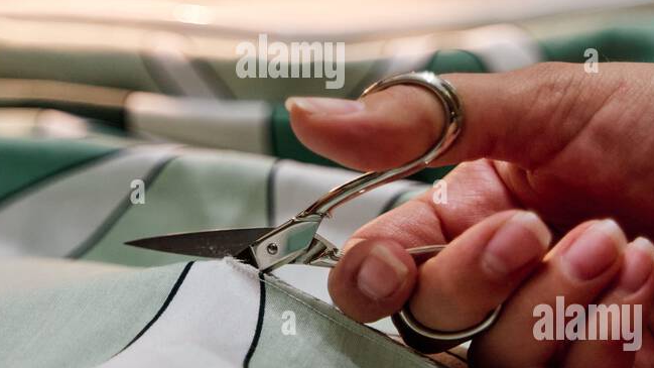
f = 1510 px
distance camera the thread snip scissors
(in mm) Say it as you would aloud.
Answer:
Three hundred fourteen millimetres.
How wide is the thread snip scissors from the gripper's point of view? (in mm) Say it as you would aloud.
Answer:
Fifty-six millimetres.
